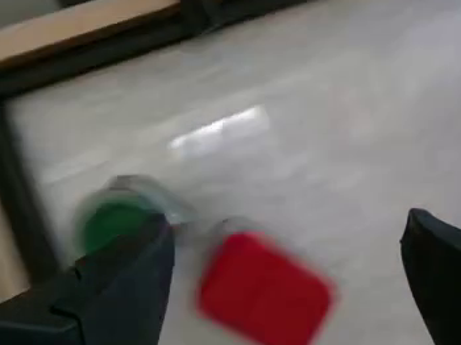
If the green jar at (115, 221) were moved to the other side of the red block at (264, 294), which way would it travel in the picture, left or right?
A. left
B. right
B
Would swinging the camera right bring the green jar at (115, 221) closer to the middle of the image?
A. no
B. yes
A
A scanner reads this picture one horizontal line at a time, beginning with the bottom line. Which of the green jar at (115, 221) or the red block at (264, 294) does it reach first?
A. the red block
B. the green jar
A
